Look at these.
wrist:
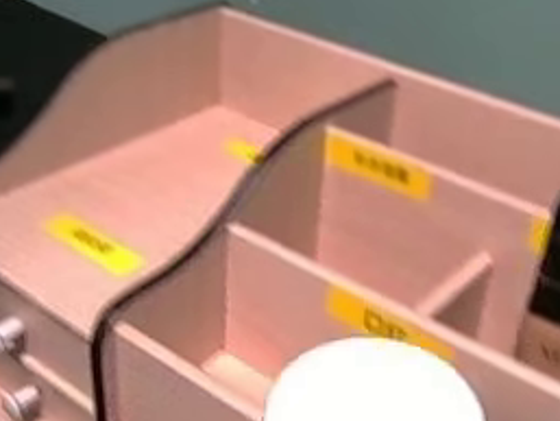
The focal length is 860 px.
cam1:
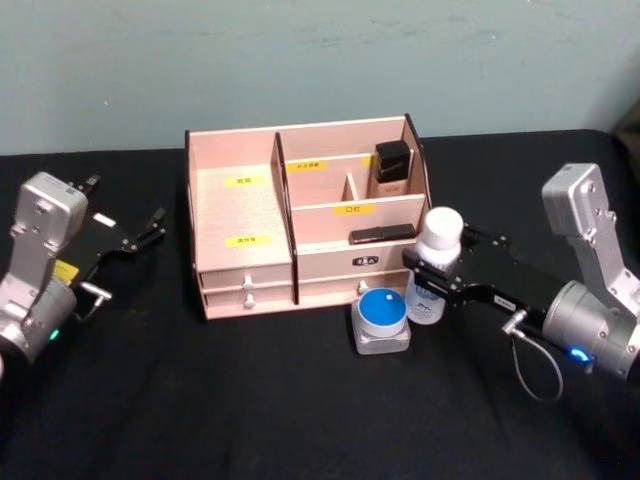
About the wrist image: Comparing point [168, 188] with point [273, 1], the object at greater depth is point [273, 1].
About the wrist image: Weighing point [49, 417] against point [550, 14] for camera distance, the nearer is point [49, 417].
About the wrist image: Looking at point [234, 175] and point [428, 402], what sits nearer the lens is point [428, 402].
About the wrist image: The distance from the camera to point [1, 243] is 34.3 centimetres.
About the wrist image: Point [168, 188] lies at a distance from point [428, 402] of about 27.0 centimetres.
